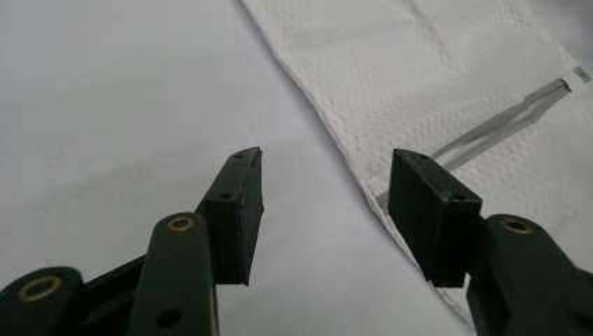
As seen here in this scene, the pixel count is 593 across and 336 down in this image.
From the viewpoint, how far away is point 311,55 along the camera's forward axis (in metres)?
0.206

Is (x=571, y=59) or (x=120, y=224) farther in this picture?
(x=571, y=59)

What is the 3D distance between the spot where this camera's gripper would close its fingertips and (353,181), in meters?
0.071

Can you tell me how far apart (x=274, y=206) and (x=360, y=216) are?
49 mm

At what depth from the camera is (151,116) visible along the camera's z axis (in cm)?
16.1

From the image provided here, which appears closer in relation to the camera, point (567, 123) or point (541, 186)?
point (541, 186)

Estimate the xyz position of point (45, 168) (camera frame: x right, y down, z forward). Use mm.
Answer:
(-116, 0, 138)

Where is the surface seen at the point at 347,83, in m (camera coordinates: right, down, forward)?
(0.034, -0.057, 0.204)

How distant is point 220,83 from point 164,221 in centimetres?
12.6

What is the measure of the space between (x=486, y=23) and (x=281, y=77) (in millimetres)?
218

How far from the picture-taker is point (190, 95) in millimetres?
172

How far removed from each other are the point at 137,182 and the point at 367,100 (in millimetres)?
146

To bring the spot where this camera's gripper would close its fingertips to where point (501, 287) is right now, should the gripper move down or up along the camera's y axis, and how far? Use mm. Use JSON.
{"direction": "down", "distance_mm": 21}

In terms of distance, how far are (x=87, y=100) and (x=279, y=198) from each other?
4.38 inches

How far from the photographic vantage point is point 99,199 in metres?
0.139

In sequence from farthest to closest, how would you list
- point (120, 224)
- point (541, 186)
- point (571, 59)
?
1. point (571, 59)
2. point (541, 186)
3. point (120, 224)

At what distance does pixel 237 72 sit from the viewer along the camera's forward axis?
0.611 ft

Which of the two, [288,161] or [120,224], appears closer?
[120,224]

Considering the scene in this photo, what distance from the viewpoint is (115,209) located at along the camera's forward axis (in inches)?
5.49

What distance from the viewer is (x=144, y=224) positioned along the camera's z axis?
140 millimetres

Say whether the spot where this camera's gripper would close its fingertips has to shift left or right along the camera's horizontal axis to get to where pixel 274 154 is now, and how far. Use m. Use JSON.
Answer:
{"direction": "left", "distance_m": 0.022}

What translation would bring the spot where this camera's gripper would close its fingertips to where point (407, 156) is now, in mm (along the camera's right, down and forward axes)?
(26, -6, -14)

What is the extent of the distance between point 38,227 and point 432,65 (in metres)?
0.265

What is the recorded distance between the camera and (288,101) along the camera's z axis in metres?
0.188

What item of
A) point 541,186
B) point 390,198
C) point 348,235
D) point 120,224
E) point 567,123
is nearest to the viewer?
point 390,198

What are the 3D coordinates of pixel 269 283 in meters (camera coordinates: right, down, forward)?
(-0.013, 0.055, 0.144)

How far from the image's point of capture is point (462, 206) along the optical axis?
7.2 cm
